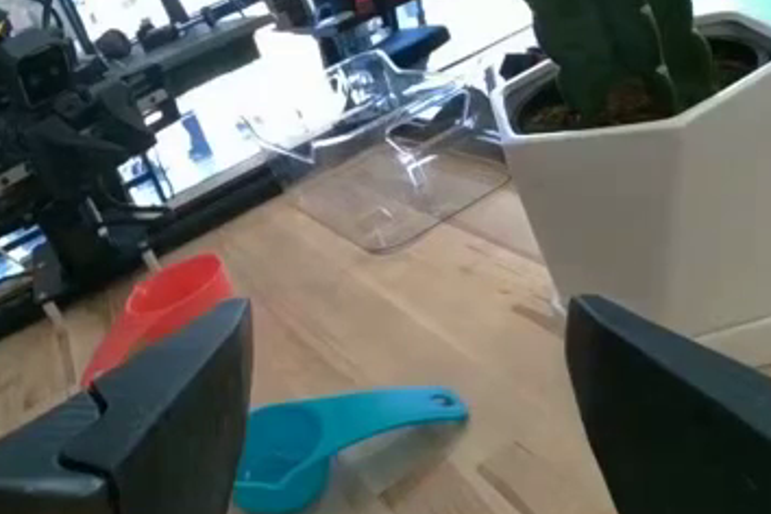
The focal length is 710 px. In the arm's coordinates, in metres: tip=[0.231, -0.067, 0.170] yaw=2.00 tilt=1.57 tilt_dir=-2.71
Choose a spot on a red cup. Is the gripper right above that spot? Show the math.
Red cup: pixel (175, 297)
Going straight down, the gripper lands: below the picture
Error right in the picture ≈ -0.198 m
Error up in the picture ≈ 0.373 m
Picture right, in the arm's axes = (cos(yaw), sin(yaw)) = (cos(2.00), sin(2.00)) = (-0.416, 0.909)
Picture up, in the arm's axes = (-sin(yaw), cos(yaw)) = (-0.909, -0.416)
Move = error right × picture right + error up × picture up = -0.198 × (-0.416, 0.909) + 0.373 × (-0.909, -0.416) = (-0.257, -0.335) m
New position = tip + move = (0.231, -0.067) + (-0.257, -0.335) = (-0.026, -0.402) m
Length of the move = √((-0.257)² + (-0.335)²) = 0.422 m
Lined up (within 0.02 m)? 0.422 ≥ 0.02, so no
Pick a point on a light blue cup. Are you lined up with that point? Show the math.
Light blue cup: pixel (306, 430)
Going straight down, the gripper lands: below the picture
Error right in the picture ≈ -0.095 m
Error up in the picture ≈ 0.211 m
Picture right, in the arm's axes = (cos(yaw), sin(yaw)) = (cos(2.00), sin(2.00)) = (-0.416, 0.909)
Picture up, in the arm's axes = (-sin(yaw), cos(yaw)) = (-0.909, -0.416)
Move = error right × picture right + error up × picture up = -0.095 × (-0.416, 0.909) + 0.211 × (-0.909, -0.416) = (-0.152, -0.174) m
New position = tip + move = (0.231, -0.067) + (-0.152, -0.174) = (0.079, -0.241) m
Length of the move = √((-0.152)² + (-0.174)²) = 0.231 m
Lined up (within 0.02 m)? 0.231 ≥ 0.02, so no
